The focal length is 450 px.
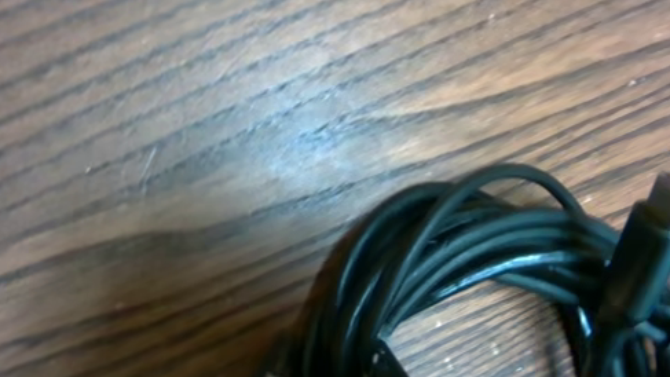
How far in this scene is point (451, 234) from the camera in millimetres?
104

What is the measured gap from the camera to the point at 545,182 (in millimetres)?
117

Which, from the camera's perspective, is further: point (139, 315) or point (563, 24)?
point (563, 24)

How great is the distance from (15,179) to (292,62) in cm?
6.8

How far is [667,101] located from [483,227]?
7.8cm

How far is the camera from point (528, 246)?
0.106 metres

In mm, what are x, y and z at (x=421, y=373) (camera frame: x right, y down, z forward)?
(21, 46, 109)

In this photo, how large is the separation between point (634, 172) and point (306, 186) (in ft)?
0.310

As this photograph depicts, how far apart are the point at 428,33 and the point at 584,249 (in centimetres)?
6.8

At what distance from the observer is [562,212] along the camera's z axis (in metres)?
0.108

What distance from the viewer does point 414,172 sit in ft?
0.377

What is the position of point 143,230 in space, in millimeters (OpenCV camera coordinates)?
(-44, 10, 102)

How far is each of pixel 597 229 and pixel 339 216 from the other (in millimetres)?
63

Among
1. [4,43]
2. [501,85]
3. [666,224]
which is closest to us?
[666,224]

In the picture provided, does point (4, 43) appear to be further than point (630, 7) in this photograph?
No

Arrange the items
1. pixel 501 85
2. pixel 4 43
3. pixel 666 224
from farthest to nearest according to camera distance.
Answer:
pixel 501 85, pixel 4 43, pixel 666 224

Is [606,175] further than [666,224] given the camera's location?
Yes

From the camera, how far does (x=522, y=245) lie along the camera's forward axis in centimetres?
10.6

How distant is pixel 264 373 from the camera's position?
0.074 metres

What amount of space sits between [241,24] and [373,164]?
0.048m

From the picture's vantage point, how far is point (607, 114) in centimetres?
12.7

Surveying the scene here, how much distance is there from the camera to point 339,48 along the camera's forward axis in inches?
4.55

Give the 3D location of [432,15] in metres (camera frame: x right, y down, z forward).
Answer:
(0.026, -0.047, 0.122)
